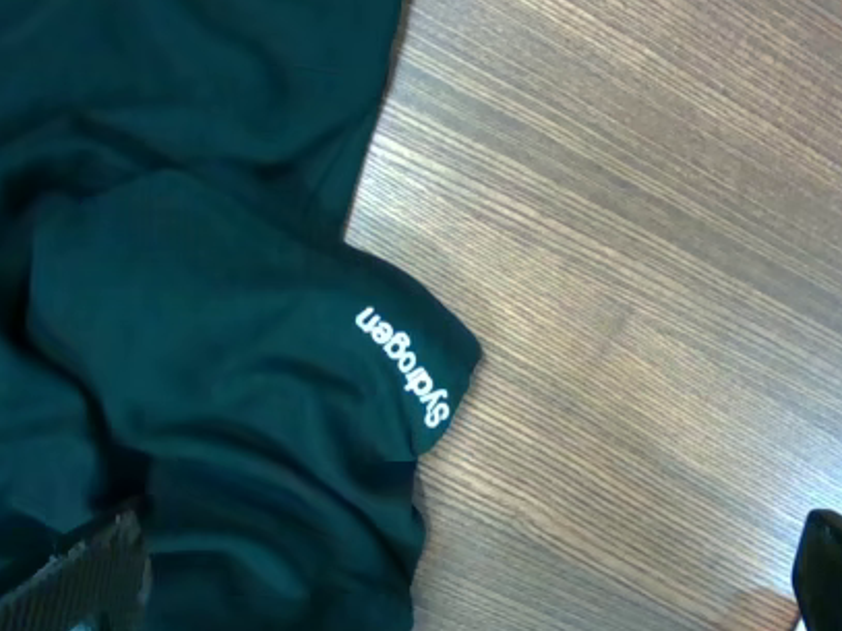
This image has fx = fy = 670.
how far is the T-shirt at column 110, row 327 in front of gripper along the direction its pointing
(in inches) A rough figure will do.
About 4 inches along the axis.
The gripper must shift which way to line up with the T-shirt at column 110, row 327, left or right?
Left!
